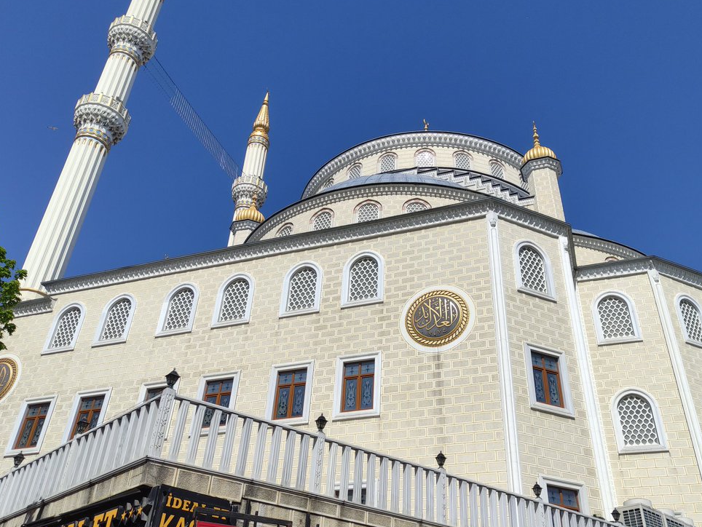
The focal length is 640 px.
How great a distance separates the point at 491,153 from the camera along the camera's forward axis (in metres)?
27.4

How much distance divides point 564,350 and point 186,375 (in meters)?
8.69

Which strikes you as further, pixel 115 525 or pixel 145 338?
pixel 145 338

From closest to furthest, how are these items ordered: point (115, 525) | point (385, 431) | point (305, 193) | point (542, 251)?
point (115, 525)
point (385, 431)
point (542, 251)
point (305, 193)

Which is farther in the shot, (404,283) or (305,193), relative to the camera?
(305,193)

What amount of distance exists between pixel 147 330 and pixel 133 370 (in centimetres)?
114

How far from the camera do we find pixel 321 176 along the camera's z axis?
2905 centimetres

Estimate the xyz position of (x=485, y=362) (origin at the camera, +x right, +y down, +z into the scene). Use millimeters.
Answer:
(2713, 1990, 12750)

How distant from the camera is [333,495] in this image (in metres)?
7.78

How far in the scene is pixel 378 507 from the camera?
7981 mm

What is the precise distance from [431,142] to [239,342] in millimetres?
15227

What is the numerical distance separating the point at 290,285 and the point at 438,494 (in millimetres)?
8305

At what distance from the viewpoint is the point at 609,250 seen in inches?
795

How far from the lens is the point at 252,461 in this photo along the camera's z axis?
7.95 metres

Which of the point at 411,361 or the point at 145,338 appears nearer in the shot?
the point at 411,361

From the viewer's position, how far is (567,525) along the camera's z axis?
9.14 m

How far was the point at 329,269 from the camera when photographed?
620 inches

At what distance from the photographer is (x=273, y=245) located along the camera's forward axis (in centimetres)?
1671

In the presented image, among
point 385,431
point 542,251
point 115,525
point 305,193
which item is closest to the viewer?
point 115,525

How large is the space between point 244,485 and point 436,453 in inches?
221

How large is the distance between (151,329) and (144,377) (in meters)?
1.40

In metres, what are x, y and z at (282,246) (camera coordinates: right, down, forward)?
(-1.76, -0.44, 16.65)

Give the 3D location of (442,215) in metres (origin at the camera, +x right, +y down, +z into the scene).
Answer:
(2.21, -1.15, 15.41)
